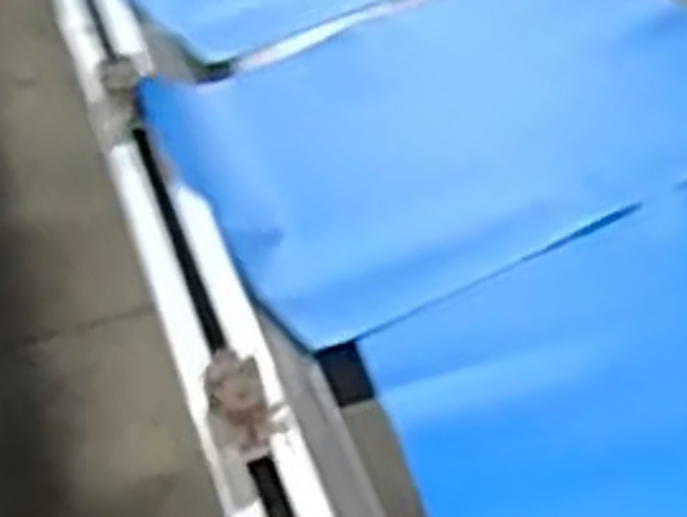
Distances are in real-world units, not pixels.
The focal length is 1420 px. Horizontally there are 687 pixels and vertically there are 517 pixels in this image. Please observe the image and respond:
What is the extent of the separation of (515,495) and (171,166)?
359mm

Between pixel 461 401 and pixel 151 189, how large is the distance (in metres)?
0.274

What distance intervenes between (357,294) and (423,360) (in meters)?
0.068

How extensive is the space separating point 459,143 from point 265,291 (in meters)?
0.206

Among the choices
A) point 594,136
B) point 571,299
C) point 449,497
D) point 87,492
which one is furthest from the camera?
point 87,492

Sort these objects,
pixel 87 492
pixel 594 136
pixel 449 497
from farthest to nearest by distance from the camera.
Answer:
pixel 87 492, pixel 594 136, pixel 449 497

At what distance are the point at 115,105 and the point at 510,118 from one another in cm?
27.9

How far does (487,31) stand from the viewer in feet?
3.608

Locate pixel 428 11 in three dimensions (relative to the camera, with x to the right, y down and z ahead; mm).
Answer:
(69, -197, 1147)

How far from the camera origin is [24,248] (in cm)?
219.7

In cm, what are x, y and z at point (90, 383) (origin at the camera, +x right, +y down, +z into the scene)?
(-34.6, 17.2, 198.4)

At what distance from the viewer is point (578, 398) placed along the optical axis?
32.23 inches

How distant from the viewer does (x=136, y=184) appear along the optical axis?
0.969 m

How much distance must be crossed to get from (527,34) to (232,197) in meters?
0.284

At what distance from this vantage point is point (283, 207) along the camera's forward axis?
3.078ft

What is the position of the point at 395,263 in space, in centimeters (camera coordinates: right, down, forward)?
(3.3, 0.3, 90.3)

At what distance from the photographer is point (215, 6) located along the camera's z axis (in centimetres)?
122.9

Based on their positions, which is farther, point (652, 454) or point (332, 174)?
point (332, 174)

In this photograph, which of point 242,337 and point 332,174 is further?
point 332,174

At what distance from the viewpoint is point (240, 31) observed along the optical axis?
3.915 ft

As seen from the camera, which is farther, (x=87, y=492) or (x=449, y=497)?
(x=87, y=492)

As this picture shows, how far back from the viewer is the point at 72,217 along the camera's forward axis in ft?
7.376

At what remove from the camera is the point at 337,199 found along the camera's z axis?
3.098ft
